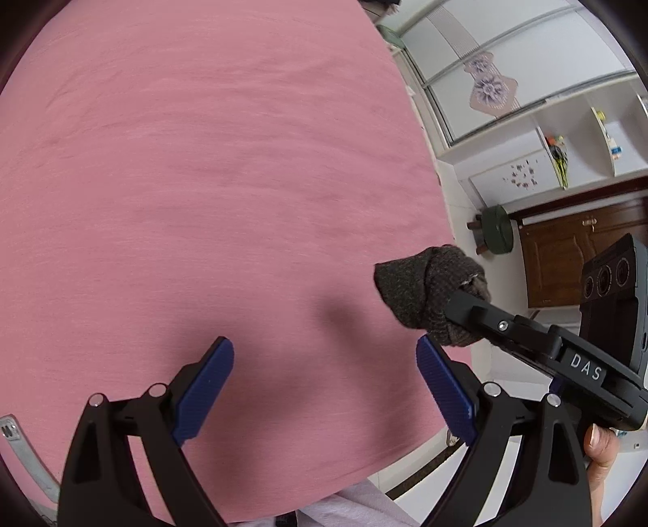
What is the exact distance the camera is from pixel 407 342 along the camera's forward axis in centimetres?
35.7

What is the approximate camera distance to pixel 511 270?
1.843 meters

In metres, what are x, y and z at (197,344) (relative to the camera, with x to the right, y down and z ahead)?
(-0.129, 0.075, 0.223)

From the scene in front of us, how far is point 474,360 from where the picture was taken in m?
1.385

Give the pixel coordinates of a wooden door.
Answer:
(567, 251)

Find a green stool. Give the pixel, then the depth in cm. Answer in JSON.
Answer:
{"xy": [496, 235], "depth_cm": 129.8}

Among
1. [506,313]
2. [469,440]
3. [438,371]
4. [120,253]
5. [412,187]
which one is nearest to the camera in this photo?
[469,440]

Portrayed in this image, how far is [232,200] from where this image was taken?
0.862 feet

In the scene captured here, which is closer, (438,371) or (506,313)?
(438,371)

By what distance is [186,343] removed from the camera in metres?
0.218

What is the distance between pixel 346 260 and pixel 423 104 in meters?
1.666

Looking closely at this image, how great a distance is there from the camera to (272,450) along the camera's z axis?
23.9cm

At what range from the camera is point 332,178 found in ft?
1.089

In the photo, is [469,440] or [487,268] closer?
[469,440]

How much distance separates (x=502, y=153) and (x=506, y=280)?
1140 mm

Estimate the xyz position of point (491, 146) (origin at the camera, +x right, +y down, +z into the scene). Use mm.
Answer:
(1069, -791, 1182)

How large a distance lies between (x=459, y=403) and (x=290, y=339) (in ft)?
0.735

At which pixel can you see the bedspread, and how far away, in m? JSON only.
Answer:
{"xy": [203, 162], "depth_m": 0.249}

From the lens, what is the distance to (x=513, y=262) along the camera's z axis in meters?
1.895

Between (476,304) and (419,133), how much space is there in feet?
1.594
